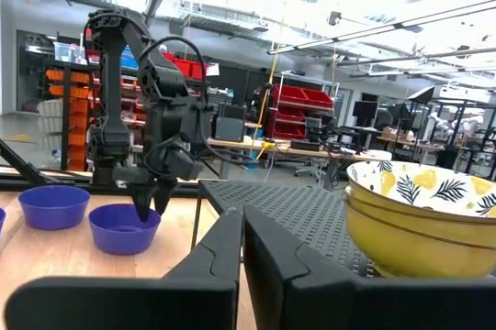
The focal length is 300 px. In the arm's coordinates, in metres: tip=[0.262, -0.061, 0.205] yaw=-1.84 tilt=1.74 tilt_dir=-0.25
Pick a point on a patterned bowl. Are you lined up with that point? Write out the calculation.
Patterned bowl: pixel (429, 192)
Going straight down, the gripper lands: below the picture
Offset right in the picture ≈ 0.193 m
Offset up in the picture ≈ 0.157 m
Picture right, in the arm's axes = (cos(yaw), sin(yaw)) = (cos(-1.84), sin(-1.84)) = (-0.266, -0.964)
Picture up, in the arm's axes = (-sin(yaw), cos(yaw)) = (0.964, -0.266)
Move = offset right × picture right + offset up × picture up = 0.193 × (-0.266, -0.964) + 0.157 × (0.964, -0.266) = (0.100, -0.228) m
Target = tip + move = (0.262, -0.061) + (0.100, -0.228) = (0.362, -0.289) m
Distance to move = √(0.100² + (-0.228)²) = 0.249 m
Lined up (within 0.02 m)? 0.249 ≥ 0.02, so no
